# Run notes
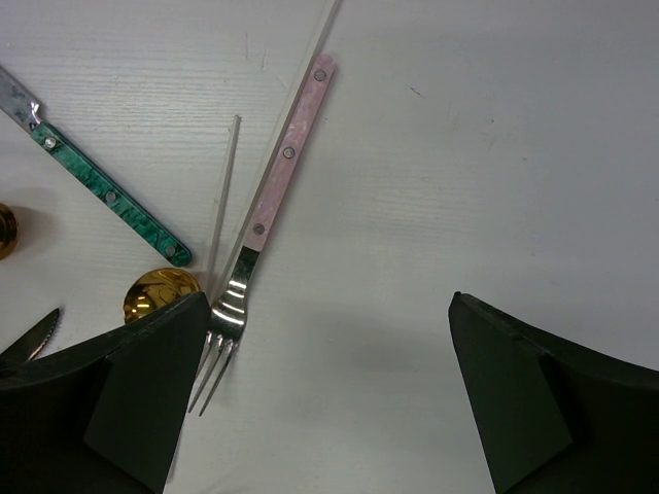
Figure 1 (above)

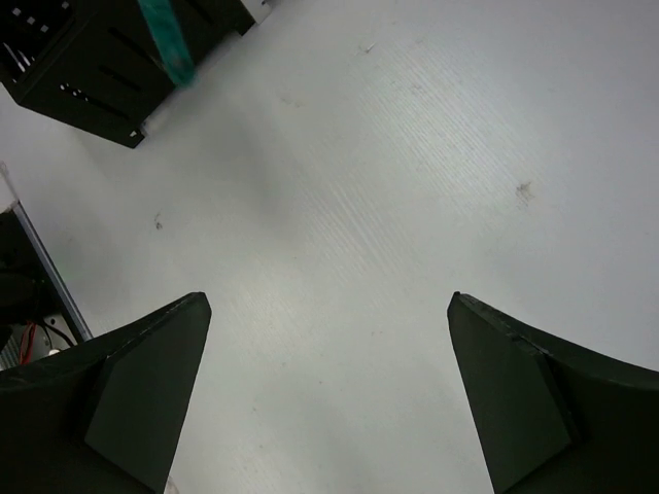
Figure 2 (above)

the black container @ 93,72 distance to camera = 337 mm
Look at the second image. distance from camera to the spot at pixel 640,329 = 314 mm
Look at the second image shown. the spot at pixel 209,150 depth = 417 mm
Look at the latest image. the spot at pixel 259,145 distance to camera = 403 mm
